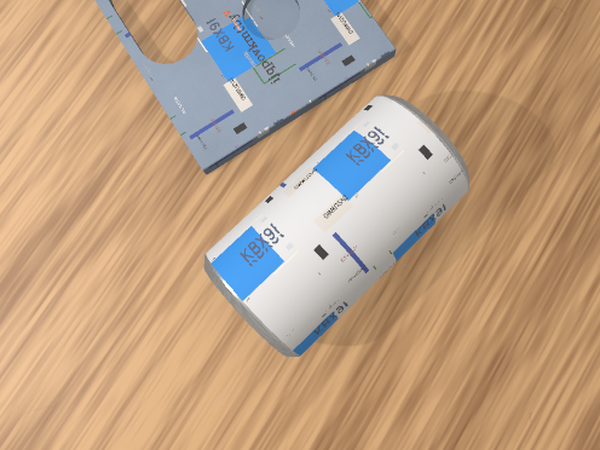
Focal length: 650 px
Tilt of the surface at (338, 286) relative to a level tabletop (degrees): 44
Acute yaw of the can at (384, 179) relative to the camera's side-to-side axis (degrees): 43
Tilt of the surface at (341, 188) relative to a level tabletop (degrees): 12
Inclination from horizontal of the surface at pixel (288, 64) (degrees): 0
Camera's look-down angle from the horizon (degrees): 81
